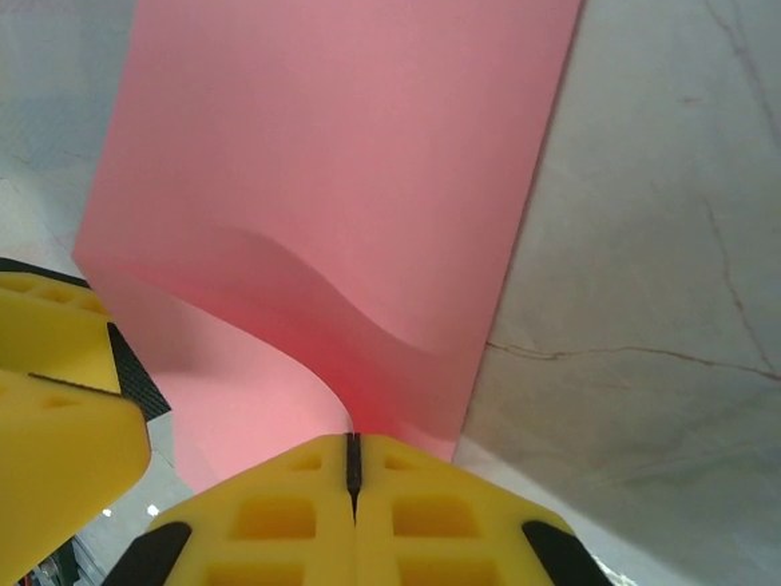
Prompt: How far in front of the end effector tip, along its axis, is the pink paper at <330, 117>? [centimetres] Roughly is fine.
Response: approx. 3 cm

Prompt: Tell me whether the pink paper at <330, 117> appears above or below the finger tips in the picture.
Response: above

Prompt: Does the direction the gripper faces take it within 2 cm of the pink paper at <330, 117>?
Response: no

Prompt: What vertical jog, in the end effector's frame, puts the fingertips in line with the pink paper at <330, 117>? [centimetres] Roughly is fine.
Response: 5 cm up

